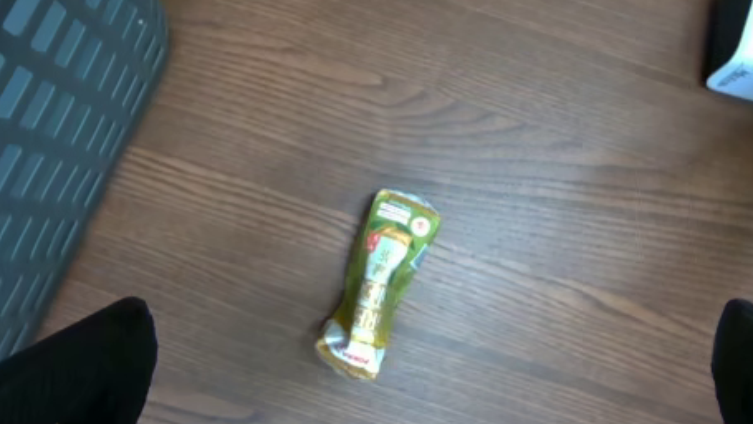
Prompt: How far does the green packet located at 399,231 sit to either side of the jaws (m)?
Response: left 0.019 meters

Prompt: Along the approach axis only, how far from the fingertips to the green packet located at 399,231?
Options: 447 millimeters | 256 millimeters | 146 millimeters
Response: 256 millimeters

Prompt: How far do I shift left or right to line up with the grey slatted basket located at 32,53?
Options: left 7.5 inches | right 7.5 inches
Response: left 7.5 inches

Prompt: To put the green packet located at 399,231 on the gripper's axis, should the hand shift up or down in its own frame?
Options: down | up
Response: down

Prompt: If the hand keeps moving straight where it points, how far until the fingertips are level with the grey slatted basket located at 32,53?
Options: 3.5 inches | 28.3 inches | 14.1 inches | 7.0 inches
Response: 7.0 inches

